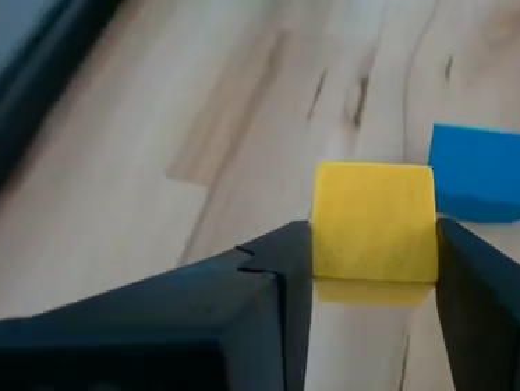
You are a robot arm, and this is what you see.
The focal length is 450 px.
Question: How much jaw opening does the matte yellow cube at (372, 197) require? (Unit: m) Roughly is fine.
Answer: Close to 0.03 metres.

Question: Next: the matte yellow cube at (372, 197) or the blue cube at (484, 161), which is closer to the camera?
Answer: The matte yellow cube.

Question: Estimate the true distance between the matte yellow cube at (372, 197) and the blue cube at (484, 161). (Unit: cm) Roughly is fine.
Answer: Roughly 7 centimetres in a straight line.

